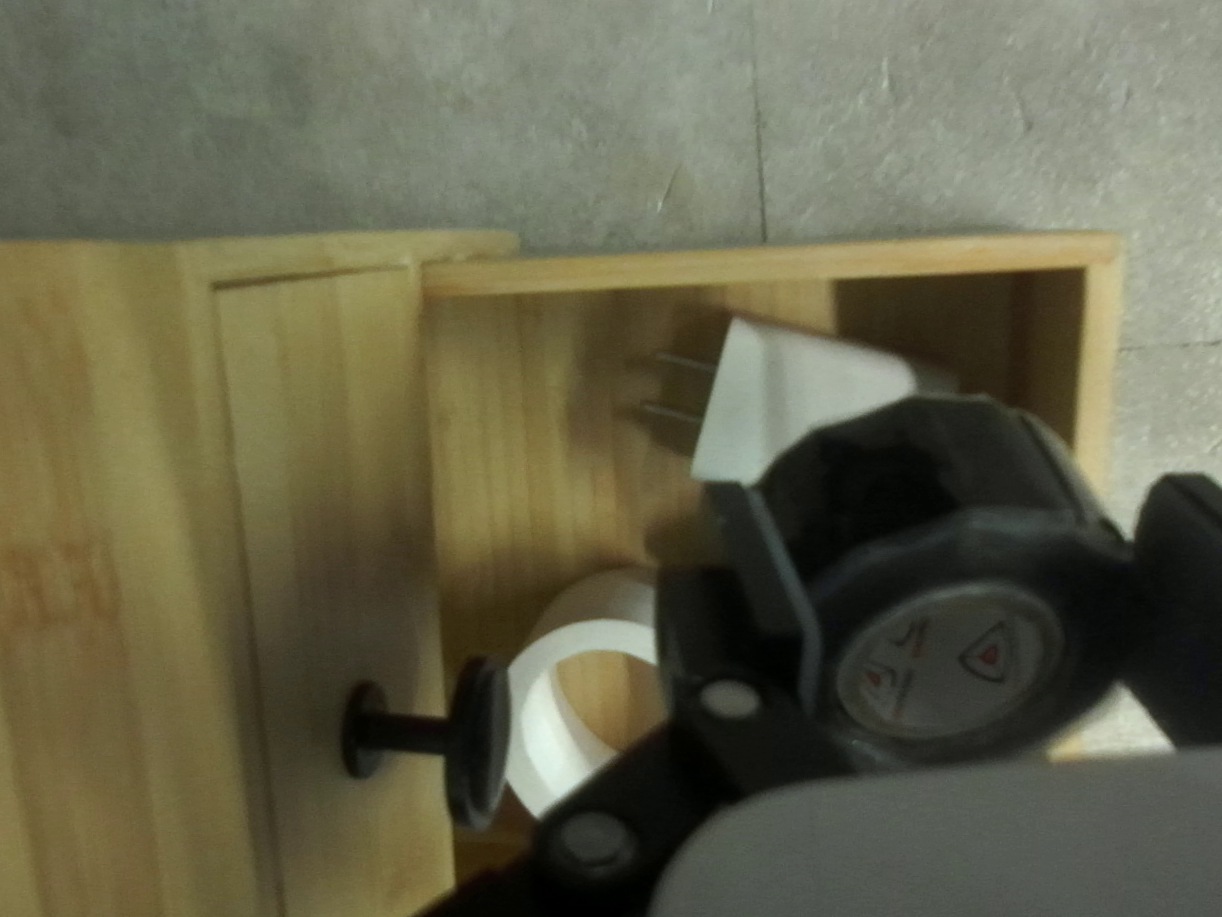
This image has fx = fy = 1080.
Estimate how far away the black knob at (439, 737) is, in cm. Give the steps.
Physical span ≈ 2.9 cm
Edge pixels: (342, 723), (509, 748)
Span in the image = √((509 - 342)² + (748 - 723)²) = 169 px
Depth = focal length · physical span / span in the image = 1080 · 2.9 / 169 = 18.5 cm
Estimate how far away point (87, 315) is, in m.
0.14
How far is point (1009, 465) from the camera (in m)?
0.14
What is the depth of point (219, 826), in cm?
15.7
